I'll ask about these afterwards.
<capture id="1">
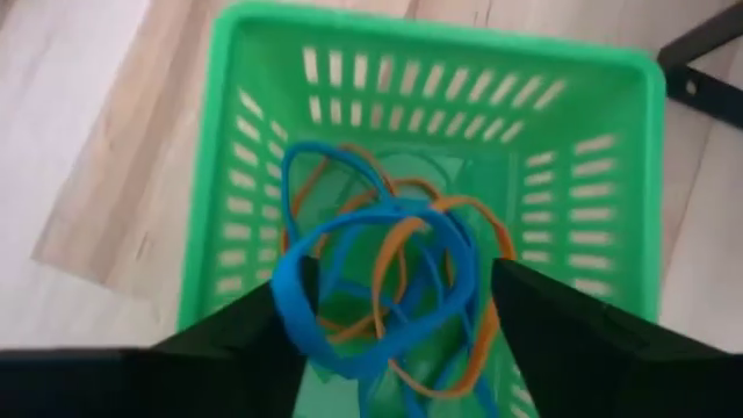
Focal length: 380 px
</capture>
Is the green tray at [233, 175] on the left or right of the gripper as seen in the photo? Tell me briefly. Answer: My answer: left.
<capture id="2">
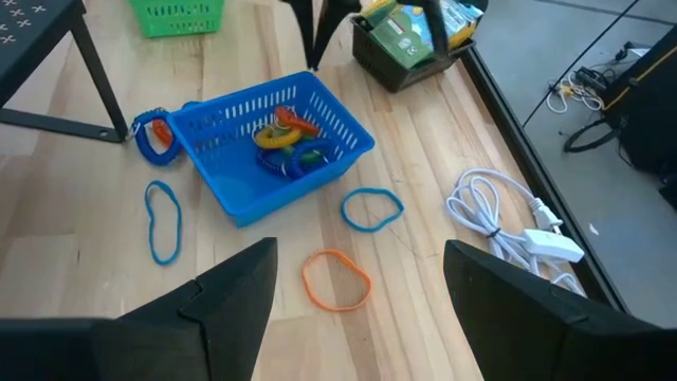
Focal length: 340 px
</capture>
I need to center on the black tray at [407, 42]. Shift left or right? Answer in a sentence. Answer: Pretty sure it's right.
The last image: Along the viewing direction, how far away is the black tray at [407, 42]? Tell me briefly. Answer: 16.5 inches, roughly.
